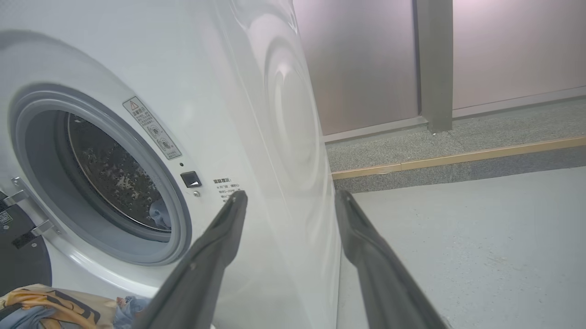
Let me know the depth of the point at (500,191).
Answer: About 0.743 m.
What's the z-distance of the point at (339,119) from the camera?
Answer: About 1.224 m.
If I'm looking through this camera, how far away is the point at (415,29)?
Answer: About 0.972 m.
